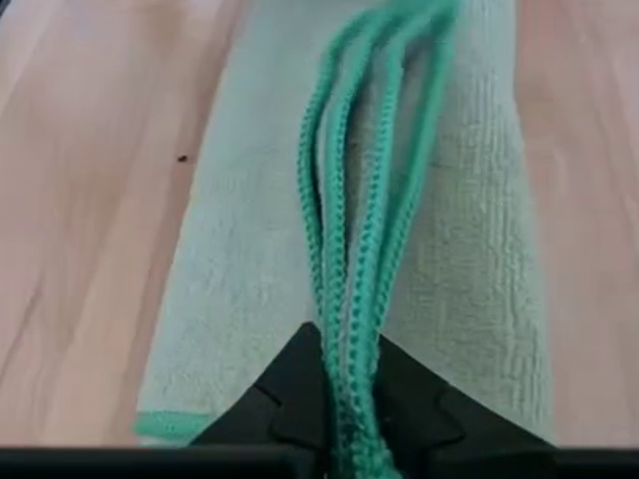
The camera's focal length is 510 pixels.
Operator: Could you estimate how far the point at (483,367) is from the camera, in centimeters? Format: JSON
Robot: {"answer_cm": 13.3}
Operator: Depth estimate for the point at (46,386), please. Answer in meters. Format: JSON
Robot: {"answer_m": 0.170}
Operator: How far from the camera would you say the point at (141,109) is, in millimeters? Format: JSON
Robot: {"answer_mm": 233}
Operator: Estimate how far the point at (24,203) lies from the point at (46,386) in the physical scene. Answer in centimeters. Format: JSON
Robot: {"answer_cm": 9.2}
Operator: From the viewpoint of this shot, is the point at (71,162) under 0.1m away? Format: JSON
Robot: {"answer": false}
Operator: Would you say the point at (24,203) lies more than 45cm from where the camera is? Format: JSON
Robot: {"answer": false}
